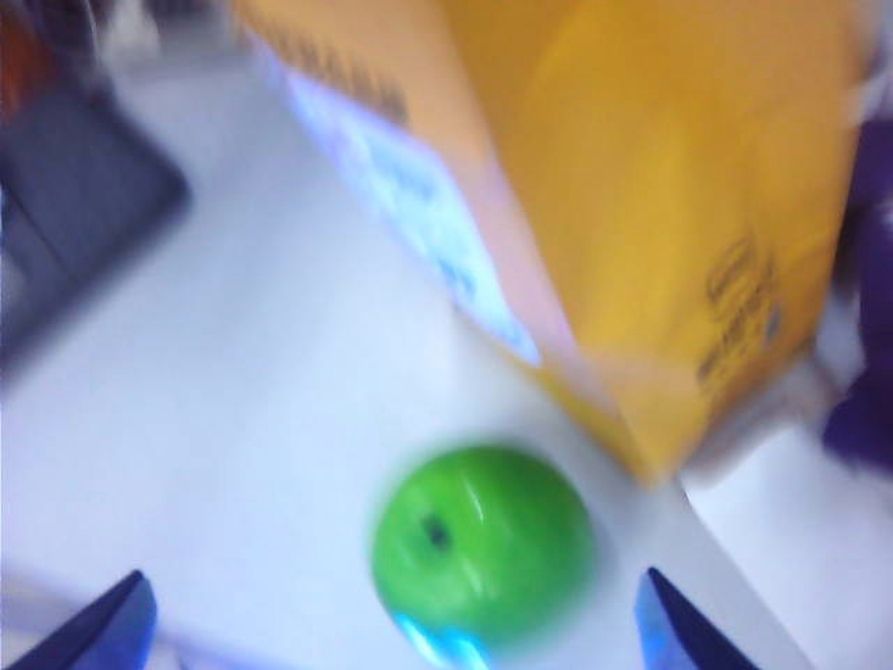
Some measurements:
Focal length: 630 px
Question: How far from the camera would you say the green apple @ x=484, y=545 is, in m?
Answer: 0.21 m

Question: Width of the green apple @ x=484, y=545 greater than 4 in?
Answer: No

